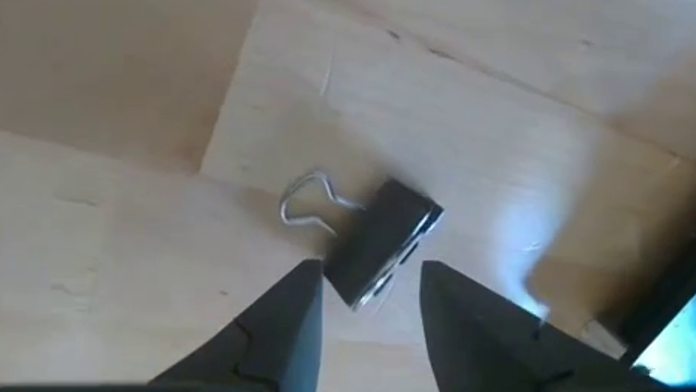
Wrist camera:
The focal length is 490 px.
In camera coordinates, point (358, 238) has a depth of 14 cm.
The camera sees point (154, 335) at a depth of 14 cm.
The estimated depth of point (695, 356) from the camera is 19 cm.
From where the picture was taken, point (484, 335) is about 7 cm away.
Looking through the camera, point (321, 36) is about 11 cm away.
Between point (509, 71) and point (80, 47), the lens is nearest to point (80, 47).
